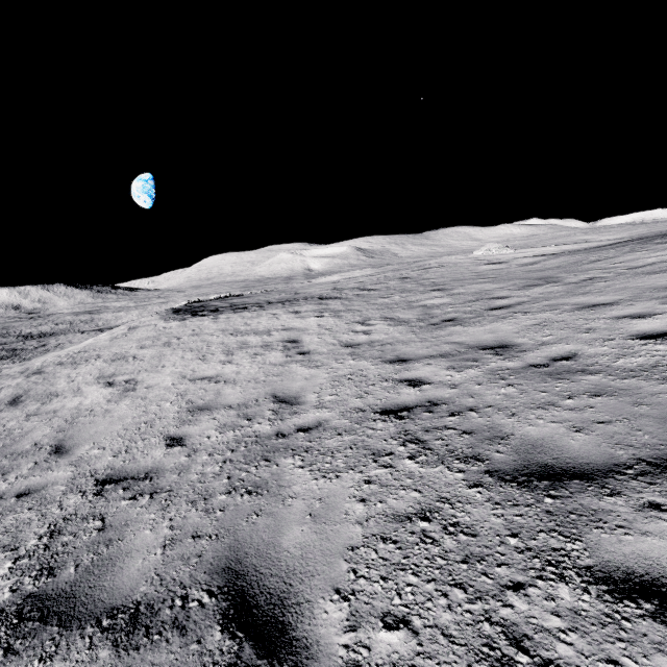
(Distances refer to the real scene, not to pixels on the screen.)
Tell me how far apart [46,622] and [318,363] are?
5893 mm

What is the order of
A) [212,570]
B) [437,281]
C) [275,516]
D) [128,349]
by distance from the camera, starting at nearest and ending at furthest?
1. [212,570]
2. [275,516]
3. [128,349]
4. [437,281]

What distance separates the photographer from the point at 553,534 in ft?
7.43

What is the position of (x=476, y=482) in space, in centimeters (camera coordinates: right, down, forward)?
(127, 132, 296)

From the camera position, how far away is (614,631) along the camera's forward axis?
1.66 metres

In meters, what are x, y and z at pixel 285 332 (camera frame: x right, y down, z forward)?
(-1.64, -0.02, 11.28)

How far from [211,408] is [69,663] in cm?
455

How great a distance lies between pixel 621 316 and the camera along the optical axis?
6105 mm

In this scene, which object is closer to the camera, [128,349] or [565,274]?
[565,274]

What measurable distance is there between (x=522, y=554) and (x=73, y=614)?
132 inches

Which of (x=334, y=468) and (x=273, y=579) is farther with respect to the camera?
(x=334, y=468)

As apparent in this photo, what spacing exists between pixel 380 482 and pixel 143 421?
541 centimetres

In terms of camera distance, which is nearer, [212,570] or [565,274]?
[212,570]

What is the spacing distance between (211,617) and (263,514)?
3.32 ft

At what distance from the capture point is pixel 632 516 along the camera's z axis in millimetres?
2250

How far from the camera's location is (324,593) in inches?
90.3

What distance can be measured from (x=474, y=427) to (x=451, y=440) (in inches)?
14.2

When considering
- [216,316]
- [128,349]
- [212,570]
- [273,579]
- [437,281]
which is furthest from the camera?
[216,316]

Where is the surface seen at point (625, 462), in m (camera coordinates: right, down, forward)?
(2.41, 1.06, 2.75)

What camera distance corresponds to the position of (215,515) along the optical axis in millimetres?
3434

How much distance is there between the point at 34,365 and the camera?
1673 cm

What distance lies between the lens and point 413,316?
10492 mm

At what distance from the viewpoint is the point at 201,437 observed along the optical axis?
18.1ft
